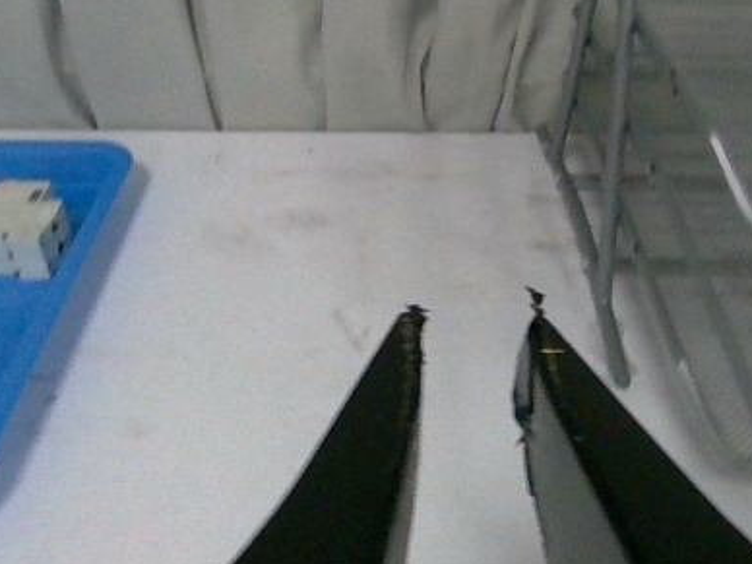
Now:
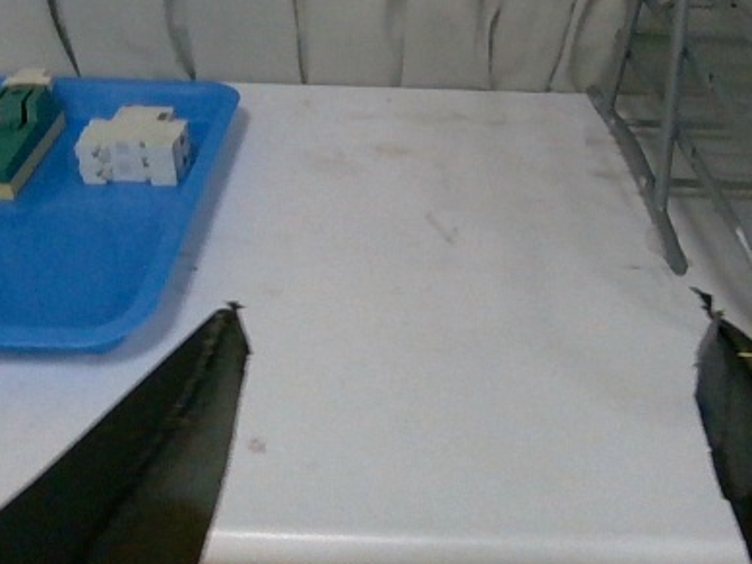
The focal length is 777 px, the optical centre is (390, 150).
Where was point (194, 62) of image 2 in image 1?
[92, 109]
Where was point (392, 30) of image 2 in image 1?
[310, 72]
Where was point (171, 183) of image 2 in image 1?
[42, 276]
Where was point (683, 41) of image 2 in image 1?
[624, 113]
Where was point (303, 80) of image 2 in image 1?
[217, 126]
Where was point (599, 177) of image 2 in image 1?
[541, 248]
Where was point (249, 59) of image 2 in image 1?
[151, 107]
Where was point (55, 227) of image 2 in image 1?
out of view
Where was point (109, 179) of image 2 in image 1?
out of view
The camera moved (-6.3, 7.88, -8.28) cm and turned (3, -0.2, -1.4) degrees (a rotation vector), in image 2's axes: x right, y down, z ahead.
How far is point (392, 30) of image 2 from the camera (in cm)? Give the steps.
Match in image 1: (310, 72)
Lens distortion: small
Without the rotation = (310, 72) rotated by (-3, 0.2, 1.4) degrees = (314, 111)
Parallax in y = 111 − 30 = 81 px
Pixels from centre = 111 − 150 = -39 px
Depth = (focal length × move down − pixels from centre × move ahead) ÷ parallax = (777 × 7.88 − (-39) × (-8.28)) ÷ 81 = (6122.76 − 322.92) ÷ 81 = 5799.84 ÷ 81 = 71.6 cm
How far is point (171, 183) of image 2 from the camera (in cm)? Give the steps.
Match in image 1: (42, 276)
Lens distortion: small
Without the rotation = (42, 276) rotated by (-3, 0.2, 1.4) degrees = (38, 309)
Parallax in x = 38 − 171 = -133 px
Pixels from centre = 38 − 390 = -352 px
Depth = (focal length × move right − pixels from centre × move ahead) ÷ parallax = (777 × (-6.3) − (-352) × (-8.28)) ÷ (-133) = (-4895.1 − 2914.56) ÷ (-133) = -7809.66 ÷ (-133) = 58.7 cm
